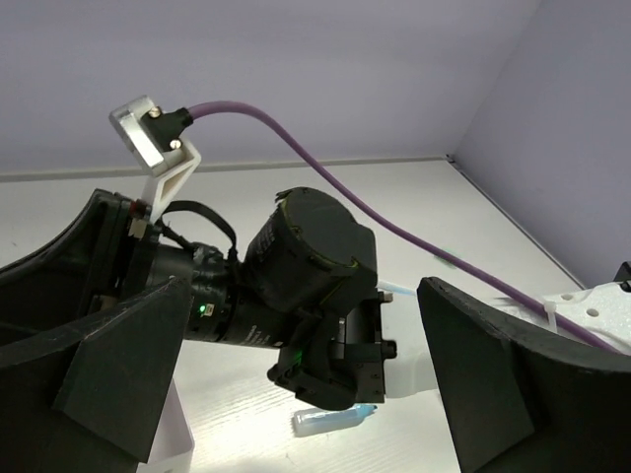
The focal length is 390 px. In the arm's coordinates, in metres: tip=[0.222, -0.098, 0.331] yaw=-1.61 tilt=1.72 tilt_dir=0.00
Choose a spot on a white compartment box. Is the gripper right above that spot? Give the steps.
White compartment box: pixel (174, 443)
Spot straight below the gripper: below the image
Error right in the image ~ -0.060 m
Error up in the image ~ 0.040 m
Image right, in the arm's axes = (cos(yaw), sin(yaw)) = (cos(-1.61), sin(-1.61)) = (-0.039, -0.999)
Image up, in the arm's axes = (-sin(yaw), cos(yaw)) = (0.999, -0.039)
Move = error right * image right + error up * image up = -0.060 * (-0.039, -0.999) + 0.040 * (0.999, -0.039) = (0.042, 0.058) m
Target = tip + move = (0.222, -0.098) + (0.042, 0.058) = (0.264, -0.040) m
Distance to move = sqrt(0.042**2 + 0.058**2) = 0.072 m
Lined up (within 0.02 m)? 0.072 >= 0.02, so no
